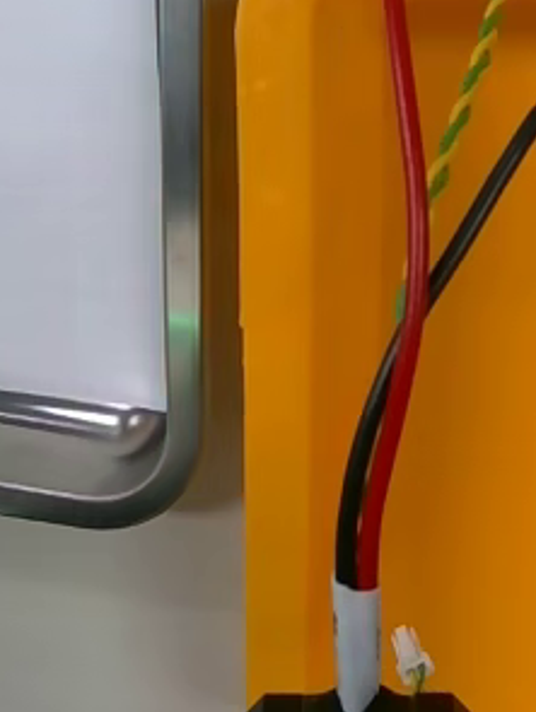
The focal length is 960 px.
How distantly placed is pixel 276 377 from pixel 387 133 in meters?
0.08

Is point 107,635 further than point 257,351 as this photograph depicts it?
Yes

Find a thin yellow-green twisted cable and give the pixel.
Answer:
(479, 56)

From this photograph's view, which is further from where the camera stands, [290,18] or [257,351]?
[257,351]

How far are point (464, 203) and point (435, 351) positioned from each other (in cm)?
4.4

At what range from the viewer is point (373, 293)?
26.9cm

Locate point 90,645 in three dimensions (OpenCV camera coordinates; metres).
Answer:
(-0.062, 0.101, 0.355)

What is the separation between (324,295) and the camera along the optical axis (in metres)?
0.22

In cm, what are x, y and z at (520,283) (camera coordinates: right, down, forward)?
(7.1, -2.0, 26.1)

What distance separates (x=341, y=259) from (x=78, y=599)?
180 millimetres

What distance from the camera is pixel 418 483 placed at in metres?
0.29

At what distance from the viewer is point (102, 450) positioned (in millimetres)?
306

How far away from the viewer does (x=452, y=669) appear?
0.31 metres

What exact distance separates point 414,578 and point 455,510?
28 millimetres

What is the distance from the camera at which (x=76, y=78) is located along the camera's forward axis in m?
0.28

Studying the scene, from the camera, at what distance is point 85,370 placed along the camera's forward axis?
1.026ft

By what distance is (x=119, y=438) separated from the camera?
1.010 feet

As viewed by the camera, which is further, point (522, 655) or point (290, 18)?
point (522, 655)
